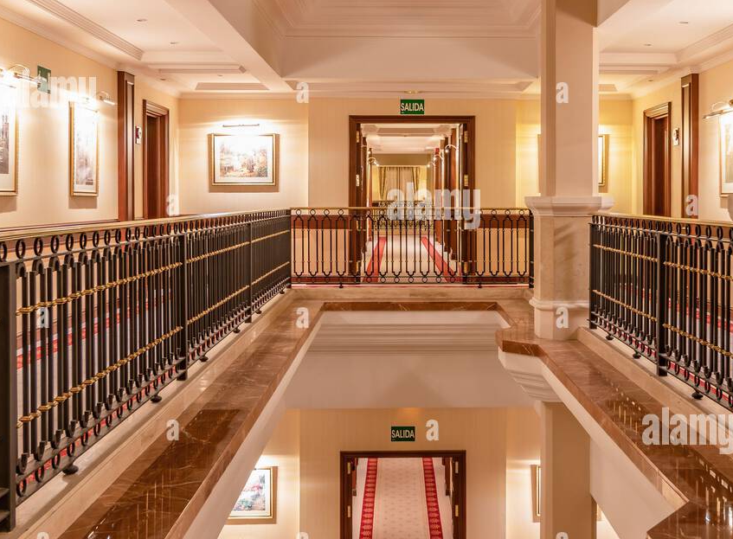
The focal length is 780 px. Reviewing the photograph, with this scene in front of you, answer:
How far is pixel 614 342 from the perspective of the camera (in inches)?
253

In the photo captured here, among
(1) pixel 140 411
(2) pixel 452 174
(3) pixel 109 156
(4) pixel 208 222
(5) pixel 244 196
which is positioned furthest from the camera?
(2) pixel 452 174

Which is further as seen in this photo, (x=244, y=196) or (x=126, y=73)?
(x=244, y=196)

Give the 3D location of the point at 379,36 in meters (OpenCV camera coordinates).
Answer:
(0.18, -3.07, 10.26)

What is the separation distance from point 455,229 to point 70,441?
9270 mm

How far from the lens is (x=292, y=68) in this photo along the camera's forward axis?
10533 millimetres

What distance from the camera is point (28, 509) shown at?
3184mm

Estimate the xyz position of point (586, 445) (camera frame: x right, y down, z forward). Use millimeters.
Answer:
(1977, 1579, 6936)

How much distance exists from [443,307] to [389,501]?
818 centimetres

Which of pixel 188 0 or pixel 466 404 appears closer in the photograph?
pixel 188 0

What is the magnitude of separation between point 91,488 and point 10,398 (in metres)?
0.67

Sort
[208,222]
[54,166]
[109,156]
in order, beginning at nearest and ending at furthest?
1. [208,222]
2. [54,166]
3. [109,156]

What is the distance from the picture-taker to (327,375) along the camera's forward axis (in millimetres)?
10171

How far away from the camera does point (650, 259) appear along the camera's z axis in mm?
5671

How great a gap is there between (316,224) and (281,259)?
44.9 inches

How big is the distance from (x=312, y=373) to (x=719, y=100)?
6479 millimetres

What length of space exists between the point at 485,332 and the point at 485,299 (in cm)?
44

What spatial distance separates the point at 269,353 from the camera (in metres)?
6.89

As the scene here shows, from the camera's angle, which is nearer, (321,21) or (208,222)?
(208,222)

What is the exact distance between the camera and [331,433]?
1218 centimetres

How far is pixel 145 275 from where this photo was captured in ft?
15.6

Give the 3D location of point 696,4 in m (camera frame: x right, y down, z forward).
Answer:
(3.25, -2.61, 7.39)

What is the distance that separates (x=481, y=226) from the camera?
1241 cm
